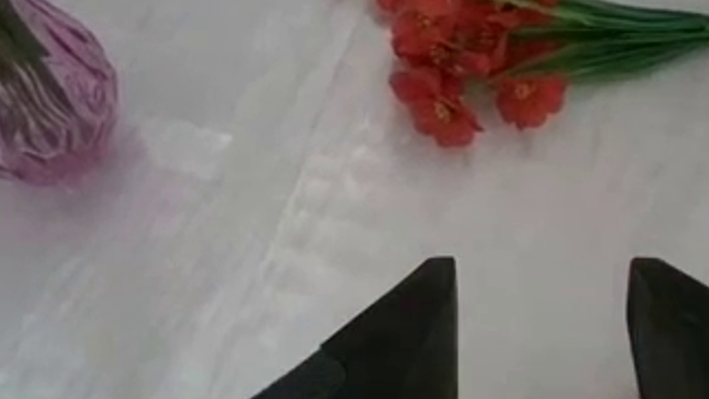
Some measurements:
Prompt: please estimate depth for the surface at column 549, row 333
In inches, please. Reply in plain English.
Response: The surface at column 549, row 333 appears at a camera distance of 10 inches.

Prompt: Of the surface at column 699, row 115 and the surface at column 692, row 287, which has the smaller depth? Reply in plain English.
Response: Measured from the camera, the closer of the surface at column 699, row 115 and the surface at column 692, row 287 is the surface at column 692, row 287.

Prompt: How far from the camera would you say the surface at column 16, row 100 is in inches? Reply in plain English.
Response: The surface at column 16, row 100 is at a depth of 10 inches.

Prompt: the depth at the surface at column 456, row 23 in inches? Reply in plain English.
Response: The surface at column 456, row 23 lies at roughly 11 inches from the camera.

Prompt: How far off is the surface at column 75, row 311 from whoever took this picture in inches? Reply in plain English.
Response: The depth of the surface at column 75, row 311 is 10 inches.

